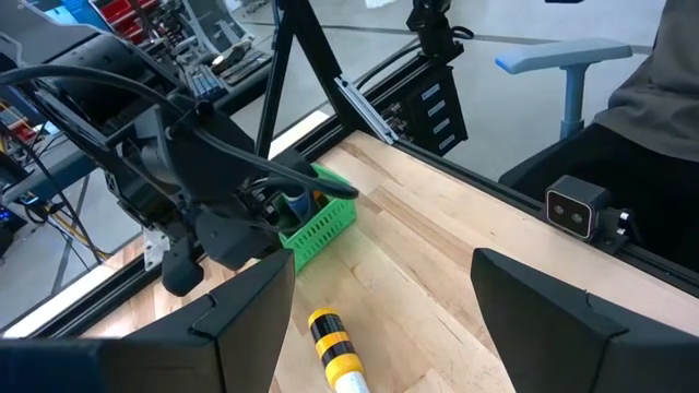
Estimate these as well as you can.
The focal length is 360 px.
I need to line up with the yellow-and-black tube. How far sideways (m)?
0.023 metres to the left

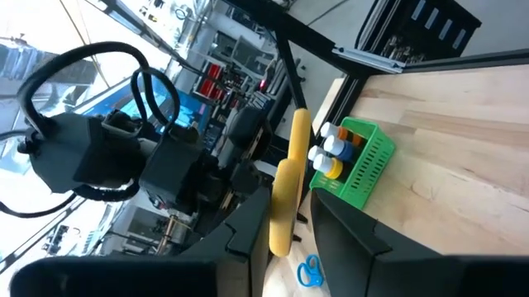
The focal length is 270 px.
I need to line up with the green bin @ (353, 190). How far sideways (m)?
0.126 metres to the right

